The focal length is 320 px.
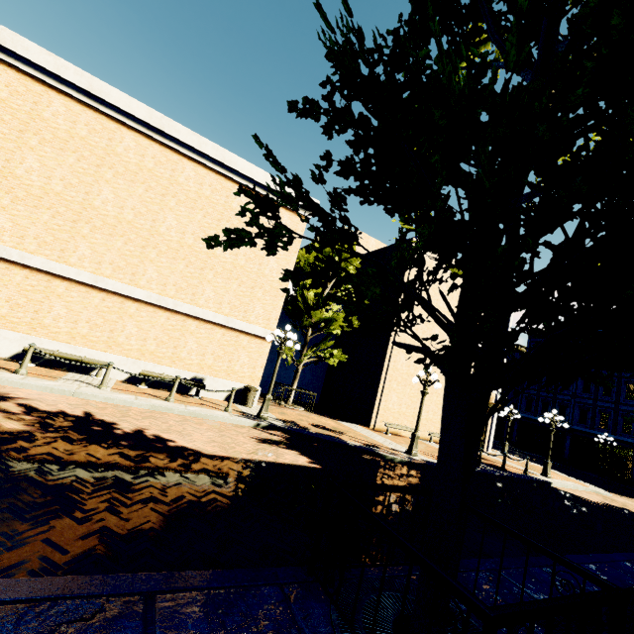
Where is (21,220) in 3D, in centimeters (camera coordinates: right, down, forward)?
(-1011, -330, 1084)

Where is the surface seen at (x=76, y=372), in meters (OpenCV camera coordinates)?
(-8.37, 1.95, 11.05)

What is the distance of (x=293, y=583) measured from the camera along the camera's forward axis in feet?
11.0

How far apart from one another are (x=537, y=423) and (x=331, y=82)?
1609 inches

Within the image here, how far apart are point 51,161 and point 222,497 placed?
13079mm

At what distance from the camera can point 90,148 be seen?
11.8 meters

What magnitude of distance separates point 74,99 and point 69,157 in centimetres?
217

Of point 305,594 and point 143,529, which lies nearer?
point 305,594

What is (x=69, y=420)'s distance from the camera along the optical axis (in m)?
6.74

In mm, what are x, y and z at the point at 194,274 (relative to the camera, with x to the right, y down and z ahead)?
(-5171, -1779, 13398)

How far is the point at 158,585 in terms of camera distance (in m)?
2.84

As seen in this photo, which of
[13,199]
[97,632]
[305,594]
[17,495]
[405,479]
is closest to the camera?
[97,632]

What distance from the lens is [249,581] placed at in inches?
126

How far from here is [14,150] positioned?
1080 cm

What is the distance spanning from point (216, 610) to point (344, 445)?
9026 millimetres

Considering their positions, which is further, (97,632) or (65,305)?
(65,305)

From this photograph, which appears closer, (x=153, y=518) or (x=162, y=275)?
(x=153, y=518)

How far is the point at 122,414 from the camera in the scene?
26.8 ft

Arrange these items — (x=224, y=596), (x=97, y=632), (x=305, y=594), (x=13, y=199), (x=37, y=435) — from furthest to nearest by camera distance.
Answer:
(x=13, y=199) → (x=37, y=435) → (x=305, y=594) → (x=224, y=596) → (x=97, y=632)

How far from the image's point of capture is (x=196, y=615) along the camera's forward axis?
8.70 feet

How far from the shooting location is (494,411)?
3.31 m

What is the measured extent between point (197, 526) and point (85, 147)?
13717 millimetres

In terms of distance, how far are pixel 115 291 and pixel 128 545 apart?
10726 millimetres
